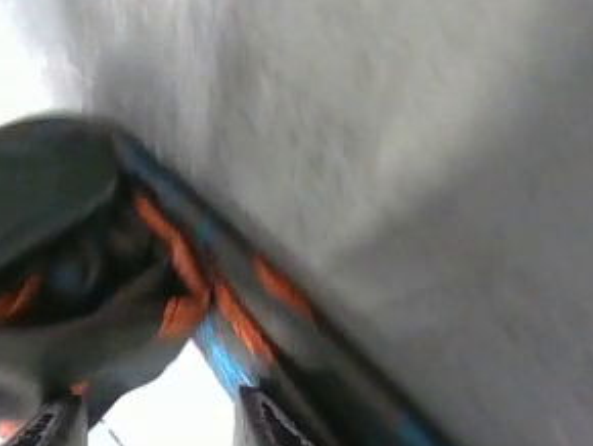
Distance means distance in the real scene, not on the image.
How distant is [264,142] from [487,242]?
36 mm

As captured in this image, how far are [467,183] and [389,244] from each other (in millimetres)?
18

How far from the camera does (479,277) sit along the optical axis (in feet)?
0.298

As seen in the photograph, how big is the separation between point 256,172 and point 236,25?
0.076ft

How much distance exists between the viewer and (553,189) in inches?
3.01

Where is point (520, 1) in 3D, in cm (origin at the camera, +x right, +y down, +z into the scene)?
(1.8, -1.7, 6.9)

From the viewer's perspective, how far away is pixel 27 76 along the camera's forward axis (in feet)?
0.552

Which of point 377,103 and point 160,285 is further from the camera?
point 160,285

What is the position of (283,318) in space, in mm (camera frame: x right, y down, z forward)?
(-2, 15, 130)

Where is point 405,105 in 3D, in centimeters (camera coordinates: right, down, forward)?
(1.1, -1.2, 8.5)

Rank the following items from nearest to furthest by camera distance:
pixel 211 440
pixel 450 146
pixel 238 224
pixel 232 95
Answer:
pixel 450 146 < pixel 232 95 < pixel 238 224 < pixel 211 440

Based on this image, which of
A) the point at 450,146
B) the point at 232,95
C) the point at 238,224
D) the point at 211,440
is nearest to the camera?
the point at 450,146

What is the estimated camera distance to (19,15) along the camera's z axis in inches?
6.02

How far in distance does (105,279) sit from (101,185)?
1.7cm

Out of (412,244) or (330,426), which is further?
(330,426)

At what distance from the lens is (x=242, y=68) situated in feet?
0.342

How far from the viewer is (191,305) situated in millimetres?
144

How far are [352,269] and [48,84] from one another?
0.277 ft

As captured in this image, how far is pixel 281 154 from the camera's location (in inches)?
4.27

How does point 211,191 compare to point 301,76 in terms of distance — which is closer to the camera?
point 301,76

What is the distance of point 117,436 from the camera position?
1.117 feet

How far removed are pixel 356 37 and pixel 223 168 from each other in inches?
1.69

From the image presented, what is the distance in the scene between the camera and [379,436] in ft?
0.410
